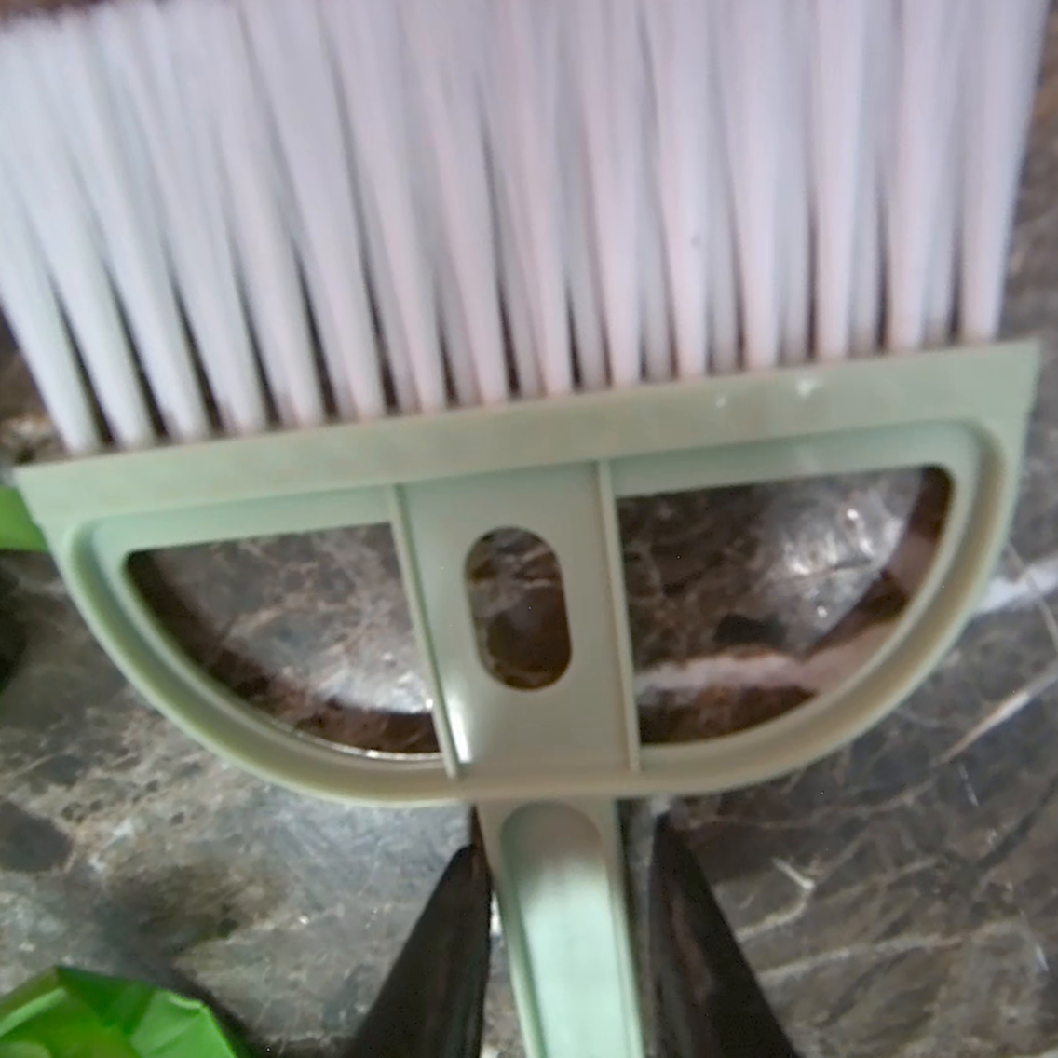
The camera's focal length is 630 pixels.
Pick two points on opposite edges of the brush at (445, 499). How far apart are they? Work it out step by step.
Real span ~ 11.1 cm
Opposite edges: (26, 499), (1013, 499)
Apparent span = 1013 - 26 = 987 px
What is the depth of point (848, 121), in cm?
5.7
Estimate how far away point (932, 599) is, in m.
0.07
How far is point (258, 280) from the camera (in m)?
0.07
